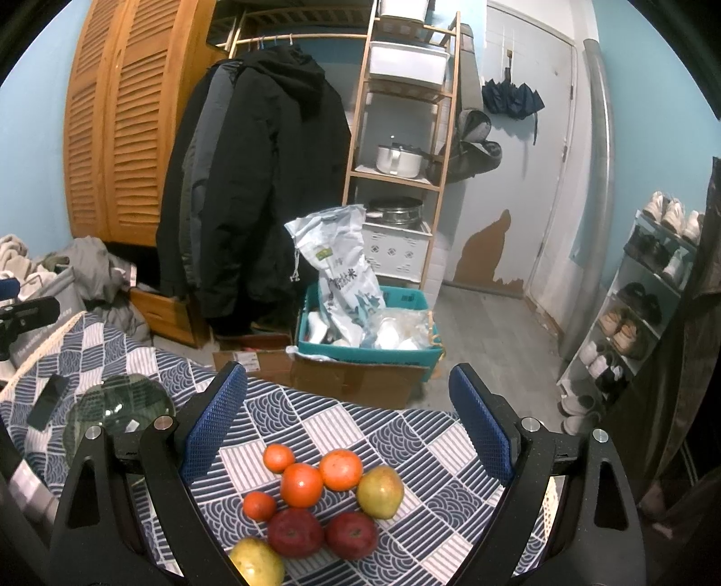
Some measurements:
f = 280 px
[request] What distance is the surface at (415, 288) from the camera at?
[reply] 89.0 cm
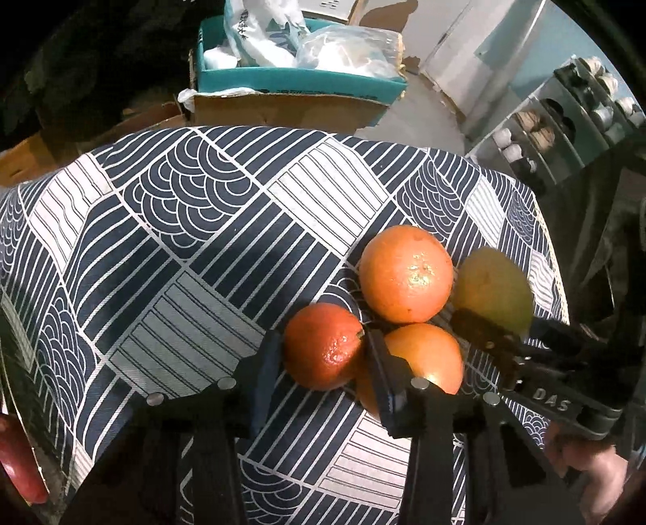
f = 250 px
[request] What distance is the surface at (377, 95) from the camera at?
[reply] 33.9 cm
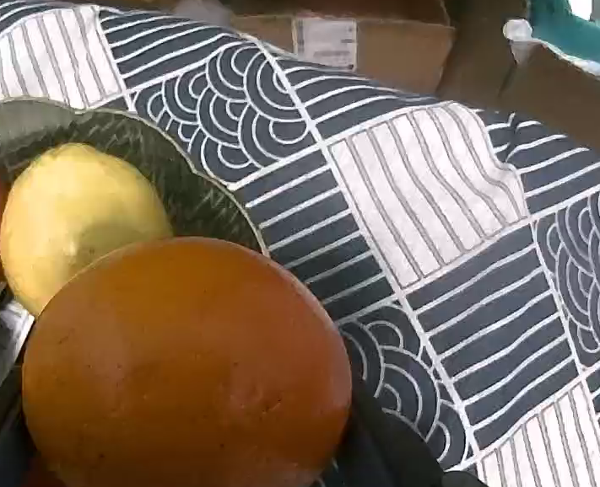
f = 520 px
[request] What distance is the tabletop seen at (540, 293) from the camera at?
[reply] 20.9 cm
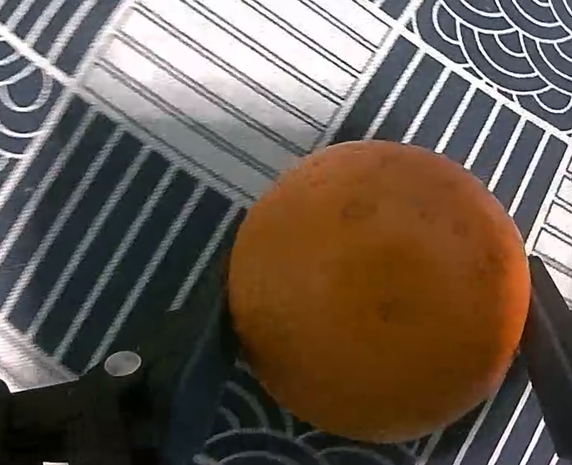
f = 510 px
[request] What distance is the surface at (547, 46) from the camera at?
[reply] 15.7 cm
